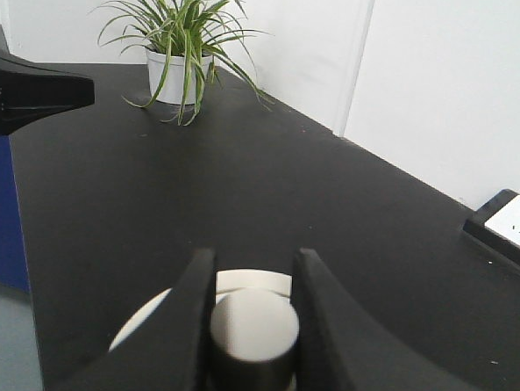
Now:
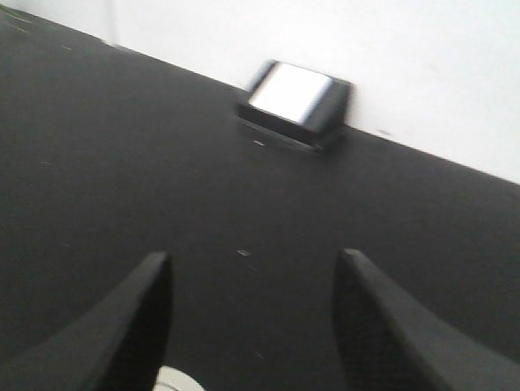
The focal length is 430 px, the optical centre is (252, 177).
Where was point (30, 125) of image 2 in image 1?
[289, 191]
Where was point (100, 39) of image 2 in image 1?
[328, 128]
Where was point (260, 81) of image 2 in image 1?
[494, 206]
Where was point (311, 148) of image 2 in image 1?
out of view
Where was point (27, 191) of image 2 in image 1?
[298, 246]
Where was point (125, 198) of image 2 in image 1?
[376, 276]
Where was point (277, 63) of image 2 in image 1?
[515, 194]
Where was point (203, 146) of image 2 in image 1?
[436, 249]
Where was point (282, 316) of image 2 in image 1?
out of view
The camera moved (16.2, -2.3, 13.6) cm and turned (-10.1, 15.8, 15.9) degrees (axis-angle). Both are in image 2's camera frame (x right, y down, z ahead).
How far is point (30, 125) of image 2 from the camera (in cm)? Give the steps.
In image 1: (289, 191)
Lens distortion: small
With the camera's turn undone = (289, 191) rotated by (10.1, -15.8, -15.9) degrees = (162, 121)
Shift in x = 162 - 30 = 132 px
Pixels from centre = 162 - 252 = -90 px
Depth = (focal length * move right - pixels from centre * move ahead) / shift = (430 * 16.2 - (-90) * 13.6) / 132 = (6966 - (-1224)) / 132 = 8190 / 132 = 62.0 cm
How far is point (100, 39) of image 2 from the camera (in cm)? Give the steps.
In image 1: (328, 128)
Lens distortion: small
With the camera's turn undone = (328, 128) rotated by (10.1, -15.8, -15.9) degrees = (183, 47)
Shift in x = 183 - 100 = 83 px
Pixels from centre = 183 - 252 = -69 px
Depth = (focal length * move right - pixels from centre * move ahead) / shift = (430 * 16.2 - (-69) * 13.6) / 83 = (6966 - (-938.4)) / 83 = 7904.4 / 83 = 95.2 cm
